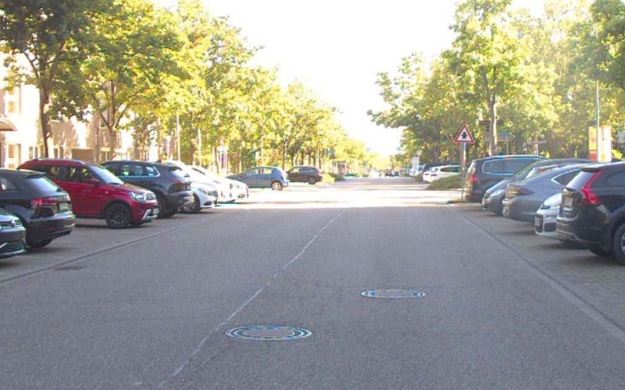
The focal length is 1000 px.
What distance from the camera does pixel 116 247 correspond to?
19.7 meters

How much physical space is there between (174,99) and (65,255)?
26655mm

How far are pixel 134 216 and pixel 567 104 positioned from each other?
4386 cm

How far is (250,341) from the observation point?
8.78 meters

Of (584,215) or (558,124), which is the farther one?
(558,124)

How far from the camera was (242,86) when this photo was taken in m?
63.2

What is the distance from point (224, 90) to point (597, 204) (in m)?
49.0

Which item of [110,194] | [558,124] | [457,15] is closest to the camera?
[110,194]

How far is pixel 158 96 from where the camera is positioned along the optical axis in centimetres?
4416

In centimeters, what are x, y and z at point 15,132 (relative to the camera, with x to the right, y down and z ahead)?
(-1200, -242, 4191)

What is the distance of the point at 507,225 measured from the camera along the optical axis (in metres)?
24.8

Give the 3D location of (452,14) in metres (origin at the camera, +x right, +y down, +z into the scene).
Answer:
(5.83, -7.17, 41.21)

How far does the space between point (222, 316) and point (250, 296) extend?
1.77 m

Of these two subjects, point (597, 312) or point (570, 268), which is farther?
point (570, 268)

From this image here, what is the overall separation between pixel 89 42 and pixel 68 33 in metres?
1.78

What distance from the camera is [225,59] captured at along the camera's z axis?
2362 inches

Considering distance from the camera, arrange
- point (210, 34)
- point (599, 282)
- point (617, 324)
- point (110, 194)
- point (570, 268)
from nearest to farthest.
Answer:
point (617, 324) < point (599, 282) < point (570, 268) < point (110, 194) < point (210, 34)

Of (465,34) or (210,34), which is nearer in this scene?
(465,34)

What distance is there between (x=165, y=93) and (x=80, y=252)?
83.5 ft

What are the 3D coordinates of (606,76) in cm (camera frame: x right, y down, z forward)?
(1060, -408, 3524)

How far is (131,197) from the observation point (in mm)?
24936

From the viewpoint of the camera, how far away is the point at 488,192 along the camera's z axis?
30055 mm

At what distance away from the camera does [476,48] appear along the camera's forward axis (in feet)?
135
